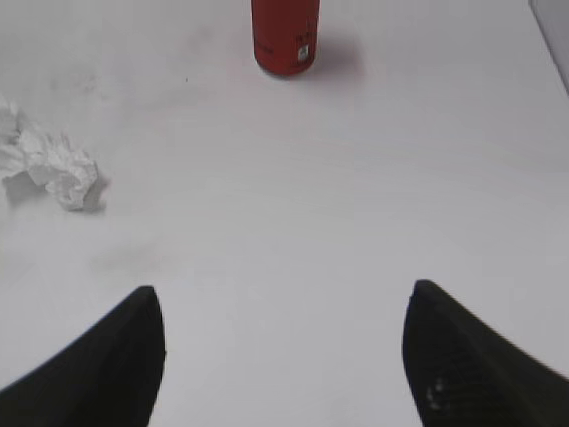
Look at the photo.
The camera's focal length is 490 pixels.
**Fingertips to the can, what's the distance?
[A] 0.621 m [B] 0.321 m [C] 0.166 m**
B

